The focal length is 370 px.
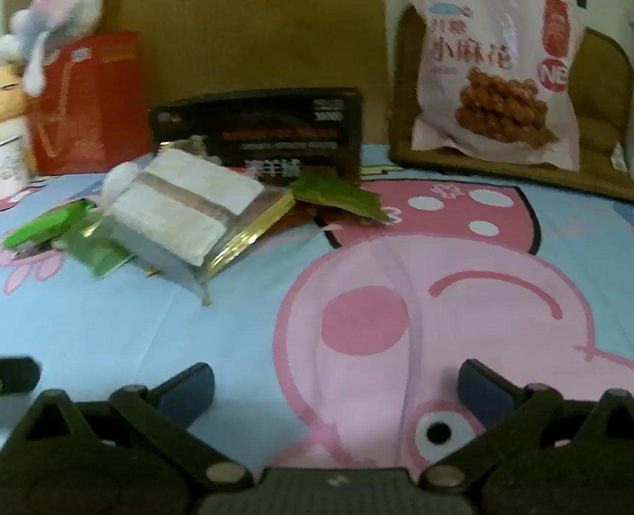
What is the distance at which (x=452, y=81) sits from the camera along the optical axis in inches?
14.26

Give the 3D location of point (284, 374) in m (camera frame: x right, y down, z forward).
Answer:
(-0.014, 0.048, 0.149)

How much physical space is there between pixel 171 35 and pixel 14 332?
434 mm

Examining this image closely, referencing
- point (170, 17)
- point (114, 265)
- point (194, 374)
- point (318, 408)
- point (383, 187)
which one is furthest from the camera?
point (170, 17)

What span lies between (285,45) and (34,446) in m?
0.493

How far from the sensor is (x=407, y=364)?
15.2 cm

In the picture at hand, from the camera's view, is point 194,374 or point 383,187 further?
point 383,187

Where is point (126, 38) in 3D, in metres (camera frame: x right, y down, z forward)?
(-0.247, -0.287, 0.377)

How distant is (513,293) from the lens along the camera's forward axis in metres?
0.186

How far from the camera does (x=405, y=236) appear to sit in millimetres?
235

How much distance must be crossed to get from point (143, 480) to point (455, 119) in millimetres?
424

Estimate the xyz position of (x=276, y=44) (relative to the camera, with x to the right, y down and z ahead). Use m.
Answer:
(-0.055, -0.279, 0.433)

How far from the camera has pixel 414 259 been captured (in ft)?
0.703

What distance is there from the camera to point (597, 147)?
400 mm

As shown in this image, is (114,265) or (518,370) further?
(114,265)

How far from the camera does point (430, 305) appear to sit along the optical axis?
18.1 cm

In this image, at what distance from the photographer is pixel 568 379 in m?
0.137

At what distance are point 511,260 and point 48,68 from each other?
1.850 ft

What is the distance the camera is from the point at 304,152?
0.302 m

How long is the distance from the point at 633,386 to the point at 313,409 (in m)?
0.156

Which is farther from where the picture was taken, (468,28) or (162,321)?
(468,28)

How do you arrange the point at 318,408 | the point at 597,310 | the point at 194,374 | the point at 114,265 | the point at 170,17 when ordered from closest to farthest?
the point at 194,374 → the point at 318,408 → the point at 597,310 → the point at 114,265 → the point at 170,17

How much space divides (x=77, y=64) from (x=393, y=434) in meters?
0.507
